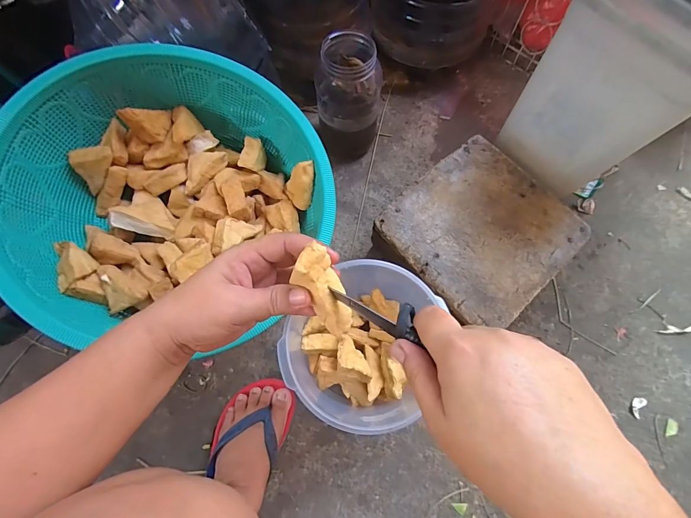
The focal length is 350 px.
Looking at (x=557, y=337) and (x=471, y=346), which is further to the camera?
(x=557, y=337)

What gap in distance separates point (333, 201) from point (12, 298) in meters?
0.342

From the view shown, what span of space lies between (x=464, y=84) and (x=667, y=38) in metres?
0.446

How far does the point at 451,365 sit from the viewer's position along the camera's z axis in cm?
17.5

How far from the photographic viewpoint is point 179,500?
0.214 meters

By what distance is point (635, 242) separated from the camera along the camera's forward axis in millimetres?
661

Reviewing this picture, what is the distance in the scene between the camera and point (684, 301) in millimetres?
626

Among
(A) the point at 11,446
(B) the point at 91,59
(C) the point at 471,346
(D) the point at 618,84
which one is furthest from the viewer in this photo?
(D) the point at 618,84

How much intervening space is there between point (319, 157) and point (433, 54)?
1.452 ft

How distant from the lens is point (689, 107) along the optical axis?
1.349 feet

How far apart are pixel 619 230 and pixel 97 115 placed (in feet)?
2.886

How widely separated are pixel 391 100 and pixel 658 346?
68.9cm

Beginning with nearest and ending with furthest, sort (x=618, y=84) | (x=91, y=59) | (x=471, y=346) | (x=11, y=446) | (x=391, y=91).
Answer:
(x=471, y=346)
(x=11, y=446)
(x=91, y=59)
(x=618, y=84)
(x=391, y=91)

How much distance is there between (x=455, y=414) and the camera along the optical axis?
6.48 inches

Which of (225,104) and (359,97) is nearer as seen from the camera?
(225,104)

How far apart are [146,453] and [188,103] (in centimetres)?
52.2

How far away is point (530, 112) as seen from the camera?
56.4 centimetres

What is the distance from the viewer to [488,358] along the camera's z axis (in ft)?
0.554

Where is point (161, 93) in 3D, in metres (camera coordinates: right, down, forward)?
(-0.245, -0.221, 0.468)

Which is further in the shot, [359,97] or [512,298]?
[359,97]

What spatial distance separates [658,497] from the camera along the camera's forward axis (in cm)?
13.0

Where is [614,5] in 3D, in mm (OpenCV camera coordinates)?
(296, -279, 386)

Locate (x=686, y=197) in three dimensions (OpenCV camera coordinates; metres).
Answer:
(0.670, -0.121, 0.688)
